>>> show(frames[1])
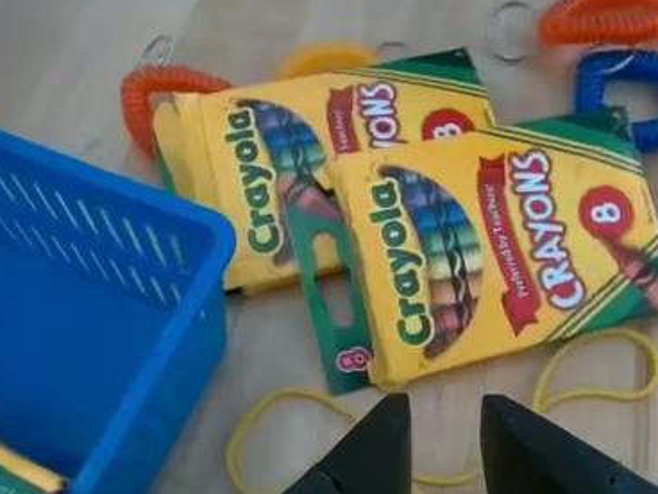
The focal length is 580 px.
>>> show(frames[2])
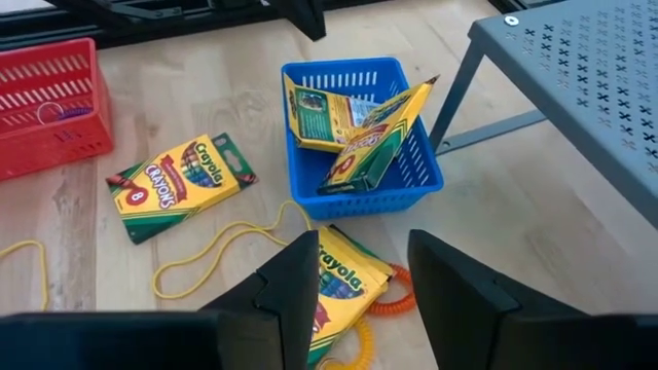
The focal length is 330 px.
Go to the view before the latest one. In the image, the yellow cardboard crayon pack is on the right.
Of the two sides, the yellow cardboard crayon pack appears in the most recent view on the left.
